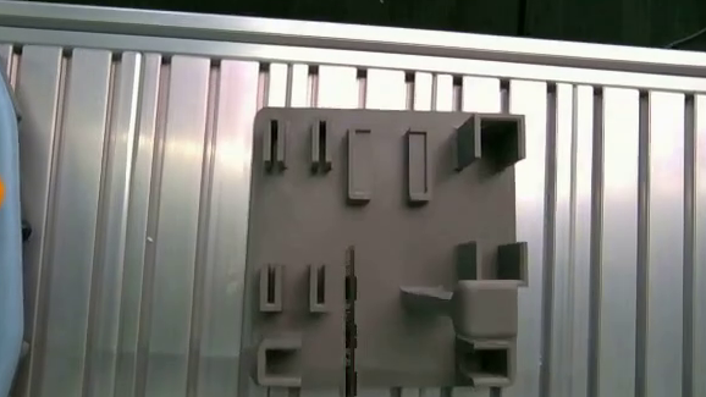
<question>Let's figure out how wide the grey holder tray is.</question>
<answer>20.4 centimeters.</answer>
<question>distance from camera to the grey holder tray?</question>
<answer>37.2 centimeters.</answer>
